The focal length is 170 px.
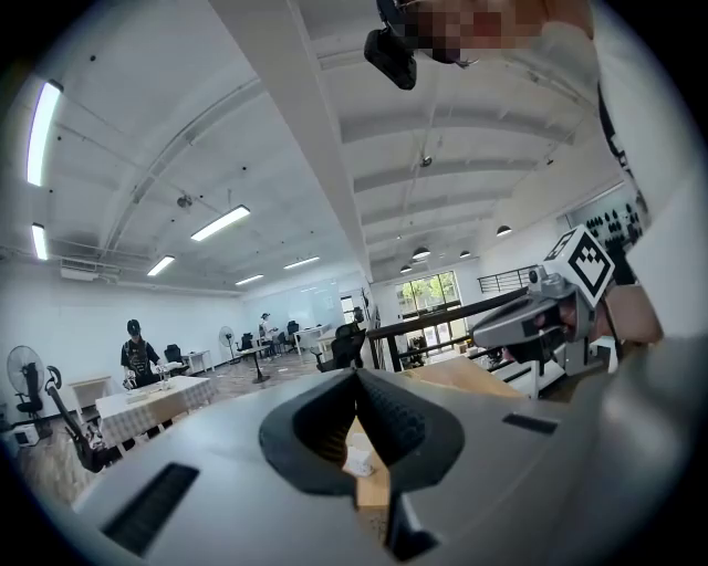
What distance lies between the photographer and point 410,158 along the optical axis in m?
3.060

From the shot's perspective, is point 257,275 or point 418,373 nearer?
point 418,373

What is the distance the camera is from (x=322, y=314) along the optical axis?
6360 mm

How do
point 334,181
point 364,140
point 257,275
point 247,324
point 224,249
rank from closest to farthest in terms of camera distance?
1. point 334,181
2. point 364,140
3. point 224,249
4. point 257,275
5. point 247,324

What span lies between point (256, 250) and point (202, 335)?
3.614 metres

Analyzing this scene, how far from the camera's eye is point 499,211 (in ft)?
17.259

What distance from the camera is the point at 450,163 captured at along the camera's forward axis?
331.9 cm

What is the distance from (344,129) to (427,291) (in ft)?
19.900

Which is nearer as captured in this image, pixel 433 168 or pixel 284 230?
pixel 433 168

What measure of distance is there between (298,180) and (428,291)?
5951mm

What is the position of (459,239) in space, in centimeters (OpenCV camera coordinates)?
(467.7, -201.7, 659.6)

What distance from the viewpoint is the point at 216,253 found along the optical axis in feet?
14.773

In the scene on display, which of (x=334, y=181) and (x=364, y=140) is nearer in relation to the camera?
(x=334, y=181)

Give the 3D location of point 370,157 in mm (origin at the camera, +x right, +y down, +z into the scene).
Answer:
(312, -2572, 2891)

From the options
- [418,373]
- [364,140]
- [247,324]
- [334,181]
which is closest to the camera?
[418,373]

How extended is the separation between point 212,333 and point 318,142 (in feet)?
23.143

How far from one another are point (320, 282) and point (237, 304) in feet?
12.935

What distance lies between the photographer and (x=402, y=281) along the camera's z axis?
6671 mm

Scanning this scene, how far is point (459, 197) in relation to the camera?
473.1 centimetres

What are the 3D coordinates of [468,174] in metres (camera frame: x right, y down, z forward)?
(3.186, -3.098, 3.634)

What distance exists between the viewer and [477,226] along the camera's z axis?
622.7 cm

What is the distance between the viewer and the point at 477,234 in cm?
627.4

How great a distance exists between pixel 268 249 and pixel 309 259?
159.1 cm
